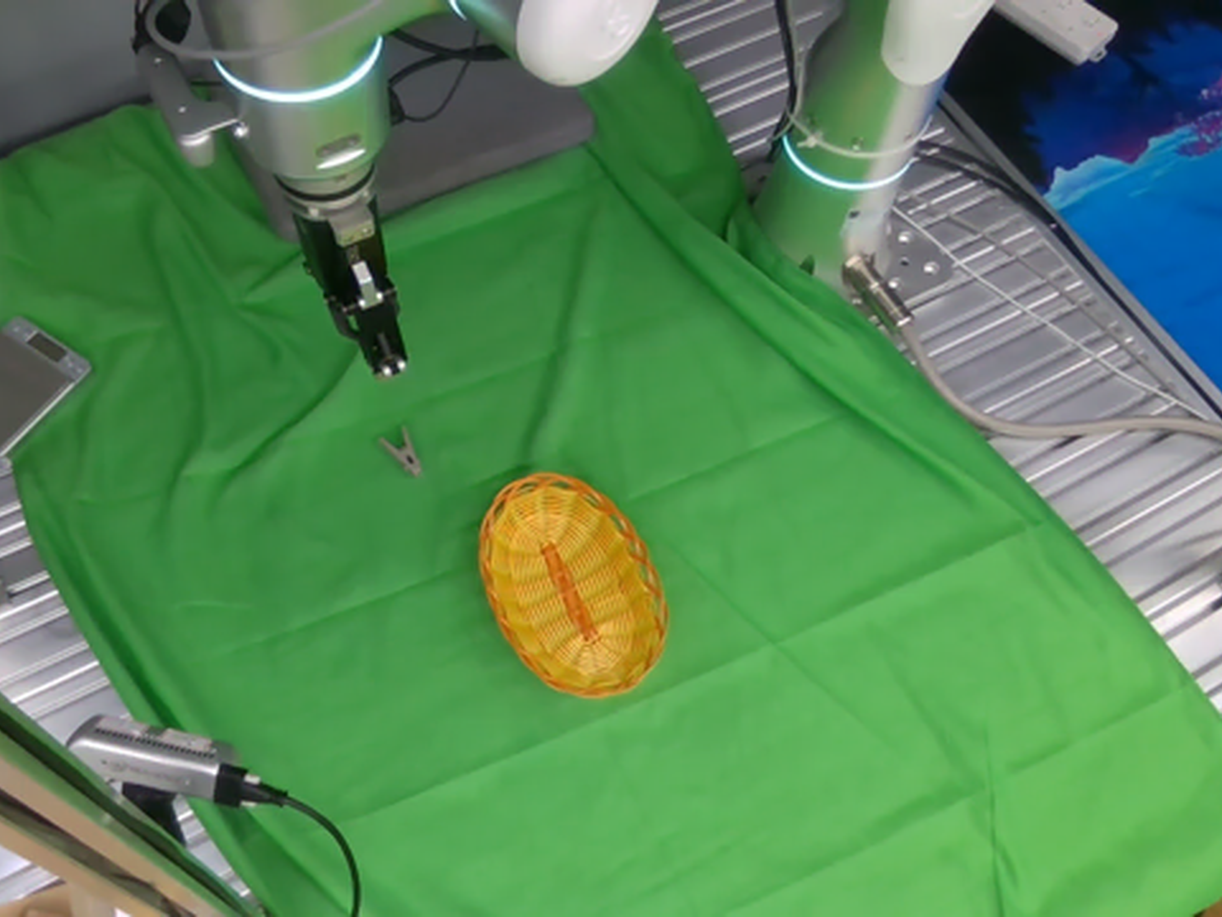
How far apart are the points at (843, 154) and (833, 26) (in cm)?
11.6
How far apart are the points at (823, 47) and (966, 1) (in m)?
0.127
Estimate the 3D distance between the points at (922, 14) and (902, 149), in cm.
17.8
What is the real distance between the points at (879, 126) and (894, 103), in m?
0.027
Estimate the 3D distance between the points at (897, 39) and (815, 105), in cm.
11.9
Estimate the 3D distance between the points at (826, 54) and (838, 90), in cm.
3.1
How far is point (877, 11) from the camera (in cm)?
90.7
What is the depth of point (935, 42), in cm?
93.0
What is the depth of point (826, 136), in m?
1.041
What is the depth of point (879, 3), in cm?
89.9
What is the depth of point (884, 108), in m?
0.994
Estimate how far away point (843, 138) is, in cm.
103.3
